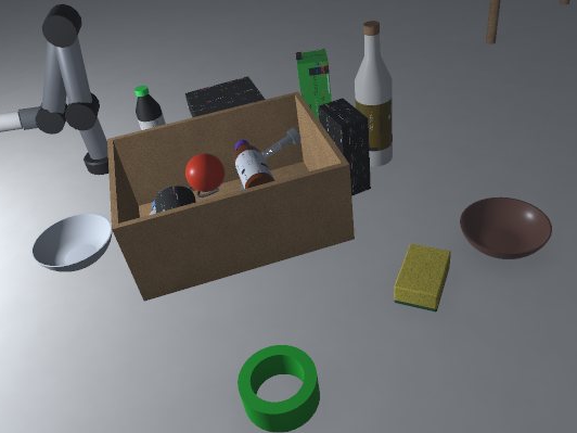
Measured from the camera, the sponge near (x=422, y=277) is 34.3 inches away.
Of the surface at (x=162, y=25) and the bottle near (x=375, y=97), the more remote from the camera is the surface at (x=162, y=25).
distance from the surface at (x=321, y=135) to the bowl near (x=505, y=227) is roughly 14.9 inches
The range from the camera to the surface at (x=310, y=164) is 46.1 inches.
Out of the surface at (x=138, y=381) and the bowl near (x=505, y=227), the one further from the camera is the bowl near (x=505, y=227).
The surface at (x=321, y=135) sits 39.5 inches from the camera.
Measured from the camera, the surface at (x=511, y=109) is 51.3 inches away.
